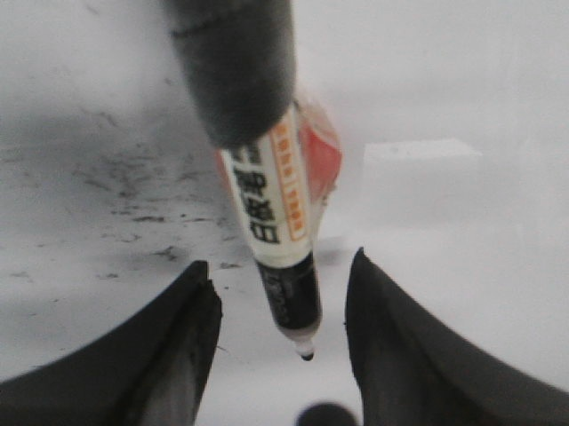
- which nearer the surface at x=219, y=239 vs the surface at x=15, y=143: The surface at x=15, y=143.
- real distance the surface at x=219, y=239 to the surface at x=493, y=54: 8.6 cm.
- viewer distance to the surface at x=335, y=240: 13.2 cm.
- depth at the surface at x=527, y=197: 11.9 cm.
